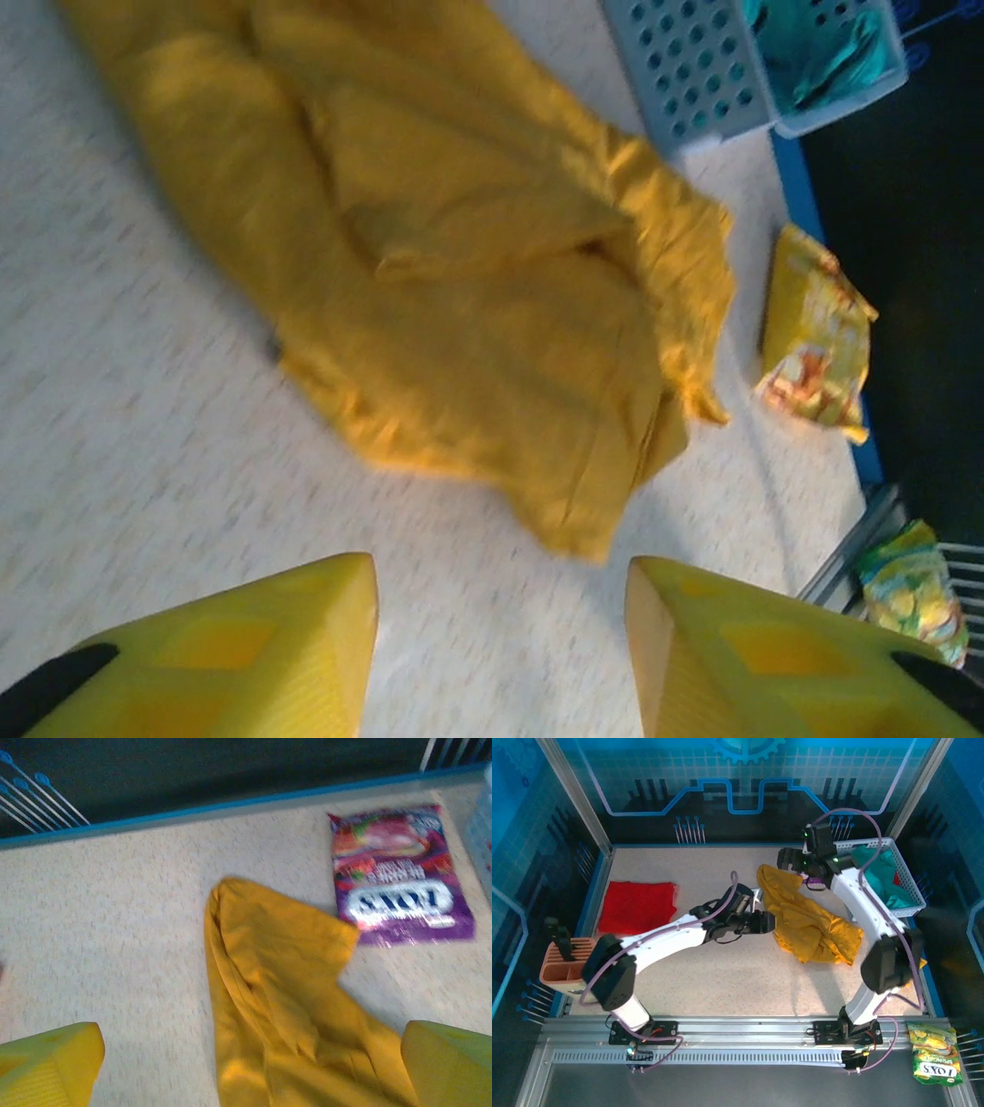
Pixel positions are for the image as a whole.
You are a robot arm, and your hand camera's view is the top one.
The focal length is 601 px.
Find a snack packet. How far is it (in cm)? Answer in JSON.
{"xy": [813, 331], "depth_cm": 45.1}
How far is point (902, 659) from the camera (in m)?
0.06
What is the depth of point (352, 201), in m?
0.23
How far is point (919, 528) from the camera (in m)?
0.56
